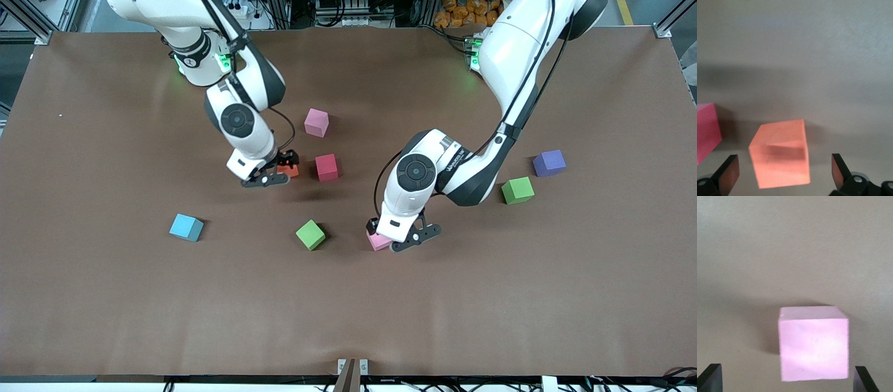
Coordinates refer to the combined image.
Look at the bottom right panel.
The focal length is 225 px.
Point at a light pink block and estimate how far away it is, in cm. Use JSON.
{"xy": [813, 343], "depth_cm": 20.2}
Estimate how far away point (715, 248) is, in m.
0.247
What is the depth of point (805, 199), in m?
0.244
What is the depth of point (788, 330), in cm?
20.0
